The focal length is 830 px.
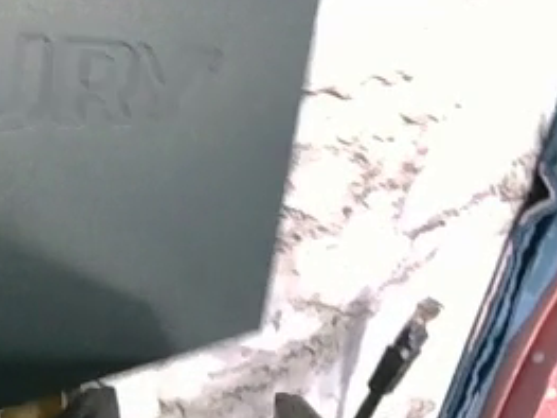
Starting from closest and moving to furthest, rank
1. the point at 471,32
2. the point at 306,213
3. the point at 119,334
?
the point at 119,334 < the point at 306,213 < the point at 471,32

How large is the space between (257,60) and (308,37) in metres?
0.013

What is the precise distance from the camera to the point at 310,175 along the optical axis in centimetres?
24.7

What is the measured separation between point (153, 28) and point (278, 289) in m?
0.140

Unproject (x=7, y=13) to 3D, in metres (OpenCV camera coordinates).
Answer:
(-0.034, -0.024, 0.105)

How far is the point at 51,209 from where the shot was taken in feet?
0.390

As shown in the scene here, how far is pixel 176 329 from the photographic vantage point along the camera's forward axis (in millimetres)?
148

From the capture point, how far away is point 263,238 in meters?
0.160

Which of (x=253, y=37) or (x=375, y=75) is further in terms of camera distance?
(x=375, y=75)

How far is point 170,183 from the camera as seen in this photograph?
5.35 inches

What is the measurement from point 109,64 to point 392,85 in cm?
16.5

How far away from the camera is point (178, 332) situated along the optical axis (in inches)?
5.87

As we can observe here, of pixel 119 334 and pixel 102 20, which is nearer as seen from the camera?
pixel 102 20

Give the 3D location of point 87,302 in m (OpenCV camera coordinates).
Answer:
(-0.030, 0.015, 0.130)

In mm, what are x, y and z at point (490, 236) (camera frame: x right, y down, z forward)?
(101, 14, 411)

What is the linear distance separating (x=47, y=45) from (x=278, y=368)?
0.588 ft

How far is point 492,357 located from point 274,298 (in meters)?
0.235

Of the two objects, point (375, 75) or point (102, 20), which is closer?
point (102, 20)

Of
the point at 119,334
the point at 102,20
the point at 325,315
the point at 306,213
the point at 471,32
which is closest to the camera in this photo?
the point at 102,20

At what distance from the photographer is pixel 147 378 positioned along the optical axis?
0.211 meters

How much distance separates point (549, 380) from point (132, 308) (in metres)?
0.387

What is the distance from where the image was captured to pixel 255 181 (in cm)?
15.3

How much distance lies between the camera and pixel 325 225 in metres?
0.265
